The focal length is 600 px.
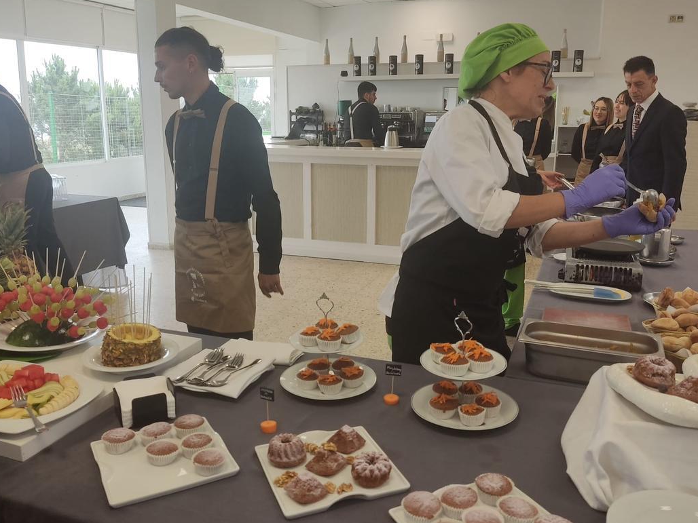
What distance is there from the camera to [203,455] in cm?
104

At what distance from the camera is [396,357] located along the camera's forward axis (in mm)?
1790

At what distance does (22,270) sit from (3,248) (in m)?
0.32

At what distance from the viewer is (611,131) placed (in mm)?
5034

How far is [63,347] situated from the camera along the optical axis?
1495 mm

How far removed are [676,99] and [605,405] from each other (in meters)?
6.89

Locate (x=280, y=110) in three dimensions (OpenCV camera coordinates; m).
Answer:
(-1.18, -2.62, 10.34)

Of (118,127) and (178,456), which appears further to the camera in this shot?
(118,127)

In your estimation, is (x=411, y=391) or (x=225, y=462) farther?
(x=411, y=391)

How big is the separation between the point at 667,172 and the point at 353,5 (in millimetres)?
6732

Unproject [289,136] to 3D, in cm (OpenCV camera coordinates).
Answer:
(-91, -192, 917)

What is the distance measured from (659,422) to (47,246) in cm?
353

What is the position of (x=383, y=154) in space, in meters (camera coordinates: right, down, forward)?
(0.31, -0.97, 5.41)

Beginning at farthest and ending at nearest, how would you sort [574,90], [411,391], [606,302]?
[574,90]
[606,302]
[411,391]

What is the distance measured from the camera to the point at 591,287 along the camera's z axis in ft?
6.88

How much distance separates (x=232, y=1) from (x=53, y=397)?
6.73 meters

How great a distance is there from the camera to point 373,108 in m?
7.03

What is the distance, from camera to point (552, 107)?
7088 mm

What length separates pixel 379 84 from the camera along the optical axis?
9.01m

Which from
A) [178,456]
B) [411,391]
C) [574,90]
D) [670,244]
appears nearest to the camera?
[178,456]

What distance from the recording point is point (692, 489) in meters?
0.91

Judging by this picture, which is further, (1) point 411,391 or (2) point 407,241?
(2) point 407,241

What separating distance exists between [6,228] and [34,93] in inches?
277
